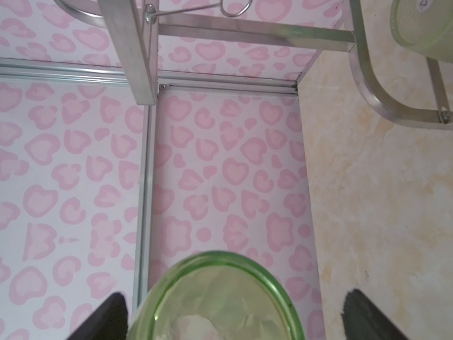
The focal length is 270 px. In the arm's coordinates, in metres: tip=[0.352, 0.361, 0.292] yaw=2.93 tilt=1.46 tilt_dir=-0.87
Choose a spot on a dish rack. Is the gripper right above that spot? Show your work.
Dish rack: pixel (136, 25)
Spot straight below the gripper: right of the picture
Offset right in the picture ≈ -0.001 m
Offset up in the picture ≈ 0.102 m
Picture right, in the arm's axes = (cos(yaw), sin(yaw)) = (cos(2.93), sin(2.93)) = (-0.978, 0.210)
Picture up, in the arm's axes = (-sin(yaw), cos(yaw)) = (-0.210, -0.978)
Move = offset right × picture right + offset up × picture up = -0.001 × (-0.978, 0.210) + 0.102 × (-0.210, -0.978) = (-0.020, -0.100) m
Goal = tip + move = (0.352, 0.361) + (-0.020, -0.100) = (0.332, 0.261) m
Length of the move = √((-0.020)² + (-0.100)²) = 0.102 m
Lined up (within 0.02 m)? 0.102 ≥ 0.02, so no
